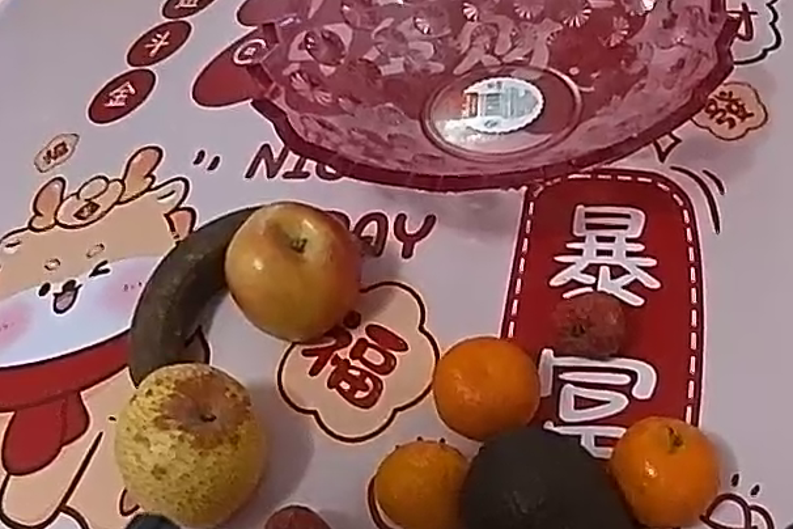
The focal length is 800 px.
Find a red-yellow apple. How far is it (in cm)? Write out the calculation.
Location: (293, 266)
Edges: (246, 222), (342, 318)
Span in pixels = √((342 − 246)² + (318 − 222)²) = 136 px
Real span ≈ 6.4 cm
Depth = focal length × real span / span in pixels = 800 × 6.4 / 136 = 37.6 cm
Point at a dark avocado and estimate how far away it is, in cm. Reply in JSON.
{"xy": [547, 513], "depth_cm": 27.6}
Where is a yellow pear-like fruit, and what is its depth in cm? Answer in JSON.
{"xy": [191, 449], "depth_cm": 30.1}
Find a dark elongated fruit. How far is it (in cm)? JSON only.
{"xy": [185, 283], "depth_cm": 39.3}
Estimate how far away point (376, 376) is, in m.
0.377
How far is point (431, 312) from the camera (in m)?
0.396
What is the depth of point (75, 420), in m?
0.380
